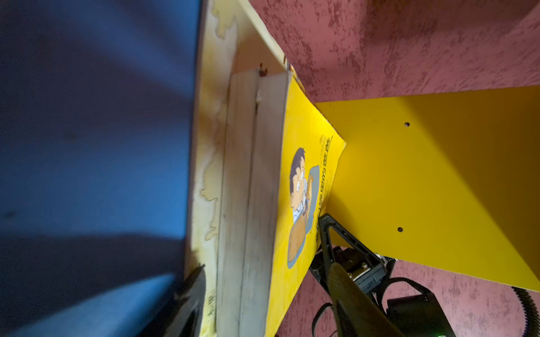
1. In standard image coordinates, is the x value of the blue board @ (88, 145) greater than half the image width? Format: JSON
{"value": "no"}
2. Poking the blue board @ (88, 145) so it moves toward the image's vertical centre line: right or left side? Format: JSON
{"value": "left"}
